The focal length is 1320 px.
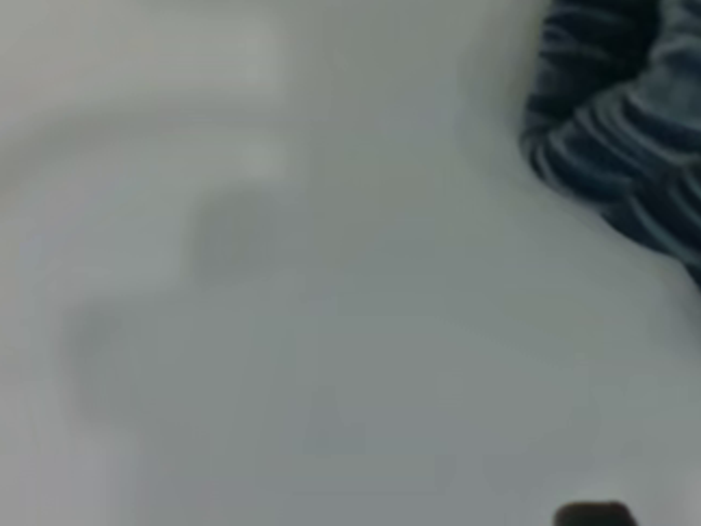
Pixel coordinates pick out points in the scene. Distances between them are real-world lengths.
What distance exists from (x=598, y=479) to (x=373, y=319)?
5.3 cm

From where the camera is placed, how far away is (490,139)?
24.7cm

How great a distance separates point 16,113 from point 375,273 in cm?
7.1

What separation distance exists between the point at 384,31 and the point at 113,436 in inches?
3.56

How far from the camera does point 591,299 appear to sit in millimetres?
249

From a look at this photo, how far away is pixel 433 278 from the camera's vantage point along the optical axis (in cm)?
24.9

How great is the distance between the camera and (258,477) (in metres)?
0.251

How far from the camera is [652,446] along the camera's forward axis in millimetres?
250

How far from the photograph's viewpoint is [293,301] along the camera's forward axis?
0.249 metres

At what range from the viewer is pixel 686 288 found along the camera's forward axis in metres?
0.249

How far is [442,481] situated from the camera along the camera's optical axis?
25.1cm

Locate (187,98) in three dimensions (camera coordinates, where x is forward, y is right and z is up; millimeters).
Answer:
(247, -30, 30)

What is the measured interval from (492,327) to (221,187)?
0.057 m

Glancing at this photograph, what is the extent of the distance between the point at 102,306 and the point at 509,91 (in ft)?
0.280

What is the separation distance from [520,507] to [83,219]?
0.322 feet

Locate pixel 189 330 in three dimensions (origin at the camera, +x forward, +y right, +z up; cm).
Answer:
(25.0, -3.0, -1.3)

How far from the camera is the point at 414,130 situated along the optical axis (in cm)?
24.7

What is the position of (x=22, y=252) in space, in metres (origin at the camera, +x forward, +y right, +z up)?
(0.249, -0.060, 0.002)
